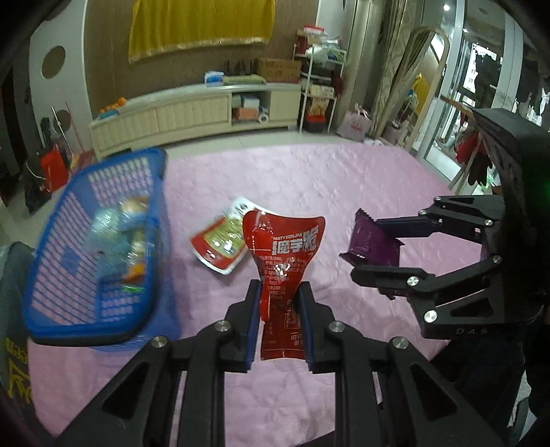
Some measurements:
> Work out how far the spot at pixel <208, 180> is from the camera's viewpoint. Use inches.
14.9 inches
> Please give distance of the spot at pixel <208, 180> from the spot at pixel <443, 158>. Use inches.
99.4 inches
> What's the range from the camera to the spot at pixel <305, 214> in inches?
13.5 inches
> So how far is the spot at pixel <337, 338> from the spot at pixel <305, 214> in inches?
11.1 inches
> Quick check: how far is the spot at pixel <381, 114> from the spot at pixel <229, 238> in inches?
74.5 inches
